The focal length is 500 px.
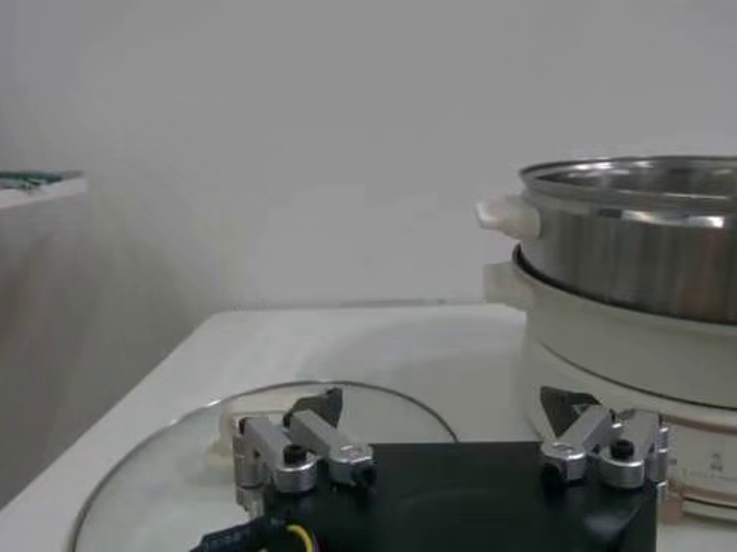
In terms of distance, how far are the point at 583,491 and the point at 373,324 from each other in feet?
1.811

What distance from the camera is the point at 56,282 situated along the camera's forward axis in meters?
0.816

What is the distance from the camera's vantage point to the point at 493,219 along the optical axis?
36.9cm

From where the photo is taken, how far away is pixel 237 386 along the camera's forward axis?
1.809ft

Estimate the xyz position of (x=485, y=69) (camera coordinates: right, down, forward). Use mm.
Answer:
(154, -270, 640)

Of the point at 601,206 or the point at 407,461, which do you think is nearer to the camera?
the point at 407,461

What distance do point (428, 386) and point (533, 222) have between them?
0.234 meters

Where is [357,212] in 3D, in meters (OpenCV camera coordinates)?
(-0.014, -0.092, 0.721)

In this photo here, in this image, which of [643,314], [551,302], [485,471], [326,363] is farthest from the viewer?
[326,363]

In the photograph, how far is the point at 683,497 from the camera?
0.299 metres

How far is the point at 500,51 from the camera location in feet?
2.069

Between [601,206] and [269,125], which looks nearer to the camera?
[601,206]

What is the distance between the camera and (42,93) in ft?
2.369

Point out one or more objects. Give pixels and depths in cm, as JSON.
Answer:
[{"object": "cover", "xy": [219, 456], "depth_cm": 41.2}]

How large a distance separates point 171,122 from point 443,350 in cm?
48.6

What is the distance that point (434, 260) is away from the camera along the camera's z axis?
73.0 cm

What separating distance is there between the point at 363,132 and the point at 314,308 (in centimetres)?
27.2

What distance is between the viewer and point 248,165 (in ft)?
2.361
